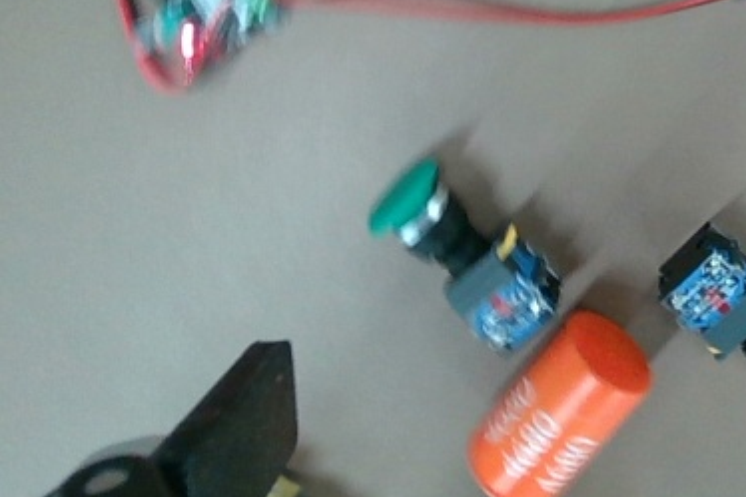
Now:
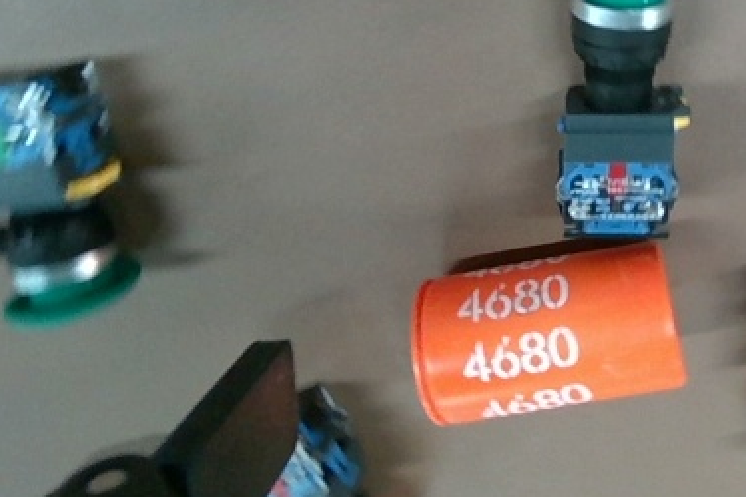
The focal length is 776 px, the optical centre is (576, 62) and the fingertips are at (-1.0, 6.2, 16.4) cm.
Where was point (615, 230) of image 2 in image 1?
[524, 334]
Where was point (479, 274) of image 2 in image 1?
[492, 407]
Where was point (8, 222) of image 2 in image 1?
out of view
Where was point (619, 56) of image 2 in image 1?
[441, 243]
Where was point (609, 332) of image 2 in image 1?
[565, 398]
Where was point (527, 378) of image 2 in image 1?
[543, 454]
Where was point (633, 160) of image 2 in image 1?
[497, 289]
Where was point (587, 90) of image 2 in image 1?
[451, 270]
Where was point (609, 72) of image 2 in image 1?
[447, 254]
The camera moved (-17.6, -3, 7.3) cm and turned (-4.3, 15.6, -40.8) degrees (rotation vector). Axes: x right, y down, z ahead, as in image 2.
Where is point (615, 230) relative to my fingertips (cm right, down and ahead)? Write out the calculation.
In image 1: (524, 334)
Lens distortion: small
Corrected for the turn = (524, 334) rotated by (4.3, -15.6, 40.8) degrees = (162, 114)
Disparity in x = 162 − 615 = -453 px
Pixels from centre = 162 − 576 = -414 px
Depth = (focal length × move right − pixels from centre × move ahead) ÷ disparity = (776 × (-17.6) − (-414) × 7.3) ÷ (-453) = (-13657.6 − (-3022.2)) ÷ (-453) = -10635.4 ÷ (-453) = 23.5 cm
Right of the camera = (x − centre x) × depth ÷ focal length = (615 − 576) × 23.5 ÷ 776 = 1.2 cm
Down from the camera = (y − centre y) × depth ÷ focal length = (230 − 62) × 23.5 ÷ 776 = 5.1 cm
From the fingertips = (right, down, depth) − fingertips = (1.2, 5.1, 23.5) − (-1.0, 6.2, 16.4) = (2.2, -1.1, 7.1) cm
Would the fingertips close on that exact spot? no
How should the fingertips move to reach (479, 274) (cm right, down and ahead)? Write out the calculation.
In image 1: (492, 407)
Lens distortion: small
Corrected for the turn = (492, 407) rotated by (4.3, -15.6, 40.8) degrees = (79, 152)
Disparity in x = 79 − 479 = -400 px
Pixels from centre = 79 − 576 = -497 px
Depth = (focal length × move right − pixels from centre × move ahead) ÷ disparity = (776 × (-17.6) − (-497) × 7.3) ÷ (-400) = (-13657.6 − (-3628.1)) ÷ (-400) = -10029.5 ÷ (-400) = 25.1 cm
Right of the camera = (x − centre x) × depth ÷ focal length = (479 − 576) × 25.1 ÷ 776 = -3.1 cm
Down from the camera = (y − centre y) × depth ÷ focal length = (274 − 62) × 25.1 ÷ 776 = 6.9 cm
From the fingertips = (right, down, depth) − fingertips = (-3.1, 6.9, 25.1) − (-1.0, 6.2, 16.4) = (-2.1, 0.7, 8.7) cm
Would the fingertips close on that exact spot? no
